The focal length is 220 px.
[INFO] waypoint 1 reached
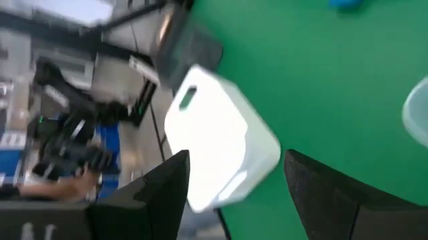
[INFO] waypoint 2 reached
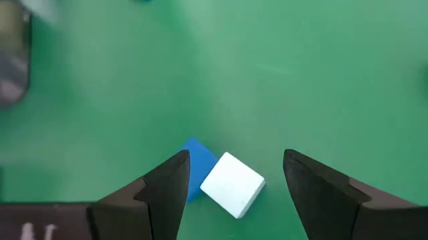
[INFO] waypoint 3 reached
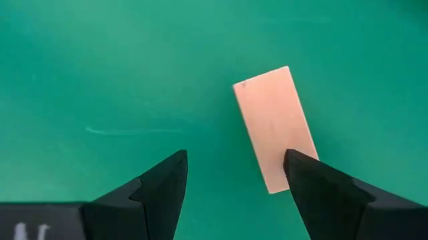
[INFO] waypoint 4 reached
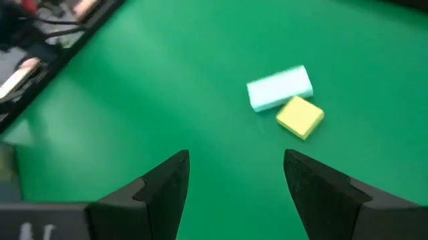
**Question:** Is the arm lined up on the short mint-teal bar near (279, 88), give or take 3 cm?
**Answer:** No

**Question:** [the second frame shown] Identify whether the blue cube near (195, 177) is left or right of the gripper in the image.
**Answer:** The answer is left.

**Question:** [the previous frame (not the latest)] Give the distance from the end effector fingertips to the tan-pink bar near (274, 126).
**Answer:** Approximately 3.0 cm.

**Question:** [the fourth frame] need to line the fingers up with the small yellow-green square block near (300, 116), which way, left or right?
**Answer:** Looks like right.

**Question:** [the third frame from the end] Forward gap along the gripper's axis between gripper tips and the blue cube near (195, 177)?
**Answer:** 3.3 cm.

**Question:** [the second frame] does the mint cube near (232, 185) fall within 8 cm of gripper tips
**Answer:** Yes

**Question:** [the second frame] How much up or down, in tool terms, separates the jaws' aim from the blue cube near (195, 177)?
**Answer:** Jog 3.4 cm down.

